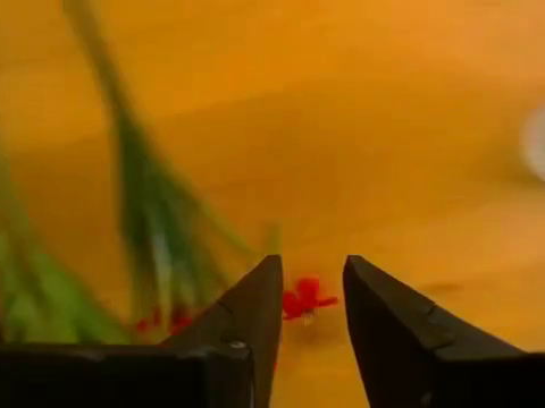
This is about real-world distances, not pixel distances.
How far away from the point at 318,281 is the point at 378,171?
0.081m

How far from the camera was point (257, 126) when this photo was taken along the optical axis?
0.734 ft

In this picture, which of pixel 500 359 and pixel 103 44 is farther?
pixel 103 44

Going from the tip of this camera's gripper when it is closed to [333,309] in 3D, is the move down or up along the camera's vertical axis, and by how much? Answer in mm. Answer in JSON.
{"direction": "down", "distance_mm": 52}

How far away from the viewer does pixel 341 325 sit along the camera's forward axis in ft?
0.828

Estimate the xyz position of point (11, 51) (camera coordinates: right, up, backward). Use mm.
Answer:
(-149, 87, -207)

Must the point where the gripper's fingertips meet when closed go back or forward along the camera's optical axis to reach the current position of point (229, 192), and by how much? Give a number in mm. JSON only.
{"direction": "forward", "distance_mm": 121}

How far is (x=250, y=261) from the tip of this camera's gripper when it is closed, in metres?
0.133

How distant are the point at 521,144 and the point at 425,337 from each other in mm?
227

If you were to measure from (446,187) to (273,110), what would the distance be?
0.401ft

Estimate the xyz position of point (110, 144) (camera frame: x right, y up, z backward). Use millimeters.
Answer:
(-98, 36, -220)

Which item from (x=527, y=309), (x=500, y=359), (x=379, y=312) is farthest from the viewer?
(x=527, y=309)

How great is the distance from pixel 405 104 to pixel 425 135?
2.3 cm

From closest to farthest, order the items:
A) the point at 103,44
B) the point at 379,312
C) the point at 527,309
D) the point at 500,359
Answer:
the point at 500,359, the point at 379,312, the point at 103,44, the point at 527,309

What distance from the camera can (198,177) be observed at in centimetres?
22.7

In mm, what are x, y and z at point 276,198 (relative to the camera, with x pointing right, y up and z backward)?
(3, 3, -233)

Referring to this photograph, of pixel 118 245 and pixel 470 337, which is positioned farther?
pixel 118 245

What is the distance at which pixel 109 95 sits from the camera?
0.215 metres

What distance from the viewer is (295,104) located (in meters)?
0.223

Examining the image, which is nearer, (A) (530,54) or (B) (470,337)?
(B) (470,337)

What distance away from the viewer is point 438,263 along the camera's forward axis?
0.813 ft

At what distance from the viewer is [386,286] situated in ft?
0.276

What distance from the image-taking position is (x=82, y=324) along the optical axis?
235 millimetres

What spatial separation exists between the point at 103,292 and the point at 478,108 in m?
0.266

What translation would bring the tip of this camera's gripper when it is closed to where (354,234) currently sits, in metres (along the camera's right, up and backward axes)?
(0.045, 0.001, -0.131)

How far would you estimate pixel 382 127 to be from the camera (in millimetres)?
228

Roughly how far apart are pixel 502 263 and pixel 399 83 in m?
0.142
